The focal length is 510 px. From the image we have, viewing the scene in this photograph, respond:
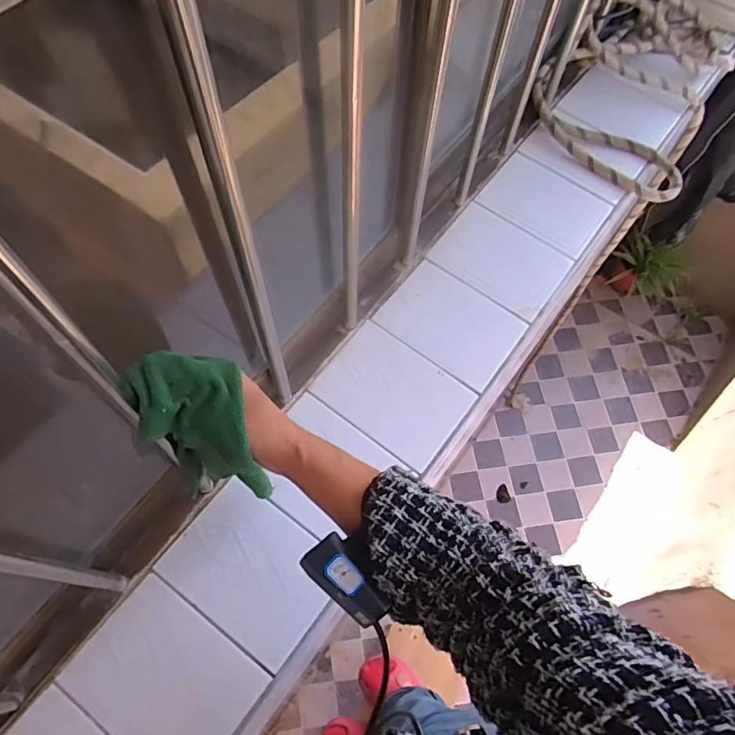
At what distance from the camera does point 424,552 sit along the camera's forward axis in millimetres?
341

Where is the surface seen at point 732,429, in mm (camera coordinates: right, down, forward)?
(996, 175, 1401)

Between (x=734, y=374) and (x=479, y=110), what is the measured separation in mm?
1539

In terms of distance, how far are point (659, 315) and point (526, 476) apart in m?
0.82

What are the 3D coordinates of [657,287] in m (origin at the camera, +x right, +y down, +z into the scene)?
(1.032, -0.280, 1.865)

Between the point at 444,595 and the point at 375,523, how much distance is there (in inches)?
2.62

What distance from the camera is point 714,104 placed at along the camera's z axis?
4.806 feet

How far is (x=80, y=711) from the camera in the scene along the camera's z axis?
483 mm

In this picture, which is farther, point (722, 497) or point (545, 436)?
point (545, 436)

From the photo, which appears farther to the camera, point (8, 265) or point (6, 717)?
point (6, 717)

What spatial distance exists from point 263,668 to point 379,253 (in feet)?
1.70

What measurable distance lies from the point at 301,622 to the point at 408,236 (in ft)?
1.63

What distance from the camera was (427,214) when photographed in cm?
82.1

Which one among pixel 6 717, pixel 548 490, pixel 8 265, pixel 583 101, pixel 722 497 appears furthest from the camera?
pixel 548 490

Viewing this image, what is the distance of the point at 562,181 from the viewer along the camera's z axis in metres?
0.81

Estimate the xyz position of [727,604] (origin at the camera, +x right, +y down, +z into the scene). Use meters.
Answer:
(0.730, 0.484, 1.011)

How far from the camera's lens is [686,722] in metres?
0.20

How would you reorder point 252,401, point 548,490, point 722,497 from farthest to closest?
point 548,490 → point 722,497 → point 252,401

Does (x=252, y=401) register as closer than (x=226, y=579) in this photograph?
Yes

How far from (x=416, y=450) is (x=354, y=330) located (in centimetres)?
18.4

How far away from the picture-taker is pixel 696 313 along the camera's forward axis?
1935mm

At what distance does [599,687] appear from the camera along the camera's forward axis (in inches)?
8.96

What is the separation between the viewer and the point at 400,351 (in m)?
0.70
